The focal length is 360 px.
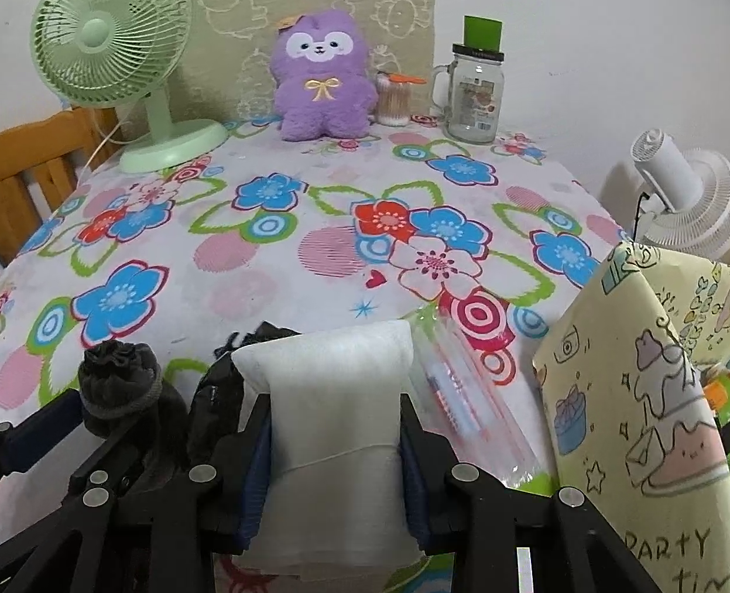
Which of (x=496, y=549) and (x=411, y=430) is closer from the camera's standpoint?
(x=496, y=549)

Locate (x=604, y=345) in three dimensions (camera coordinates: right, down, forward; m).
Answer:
(0.098, 0.018, 0.122)

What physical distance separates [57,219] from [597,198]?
39.64 inches

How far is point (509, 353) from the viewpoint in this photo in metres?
0.204

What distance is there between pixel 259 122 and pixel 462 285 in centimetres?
45.4

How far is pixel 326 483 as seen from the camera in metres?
0.091

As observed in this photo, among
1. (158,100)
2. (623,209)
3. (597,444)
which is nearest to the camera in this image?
(597,444)

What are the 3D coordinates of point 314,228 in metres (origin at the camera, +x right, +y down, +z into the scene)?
(-0.041, -0.056, 0.290)

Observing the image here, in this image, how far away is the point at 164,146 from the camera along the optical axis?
0.411 meters

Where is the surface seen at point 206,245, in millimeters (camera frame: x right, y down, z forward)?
(-128, -43, 274)

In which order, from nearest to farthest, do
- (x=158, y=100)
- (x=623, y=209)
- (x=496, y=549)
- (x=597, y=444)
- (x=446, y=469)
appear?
(x=496, y=549)
(x=446, y=469)
(x=597, y=444)
(x=158, y=100)
(x=623, y=209)

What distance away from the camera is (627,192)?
0.673 m

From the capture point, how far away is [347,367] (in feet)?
0.356

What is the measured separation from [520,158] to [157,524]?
1.722 ft

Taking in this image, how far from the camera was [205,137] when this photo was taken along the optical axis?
433mm

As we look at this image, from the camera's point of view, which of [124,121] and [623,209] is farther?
[623,209]

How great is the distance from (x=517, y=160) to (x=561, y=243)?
0.638ft

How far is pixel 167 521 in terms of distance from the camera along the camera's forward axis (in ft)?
0.177

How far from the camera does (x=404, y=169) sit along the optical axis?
383 mm

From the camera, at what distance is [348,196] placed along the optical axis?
33.1 centimetres

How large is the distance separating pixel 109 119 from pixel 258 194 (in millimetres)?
422

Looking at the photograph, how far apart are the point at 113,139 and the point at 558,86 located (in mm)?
818

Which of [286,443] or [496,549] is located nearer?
[496,549]
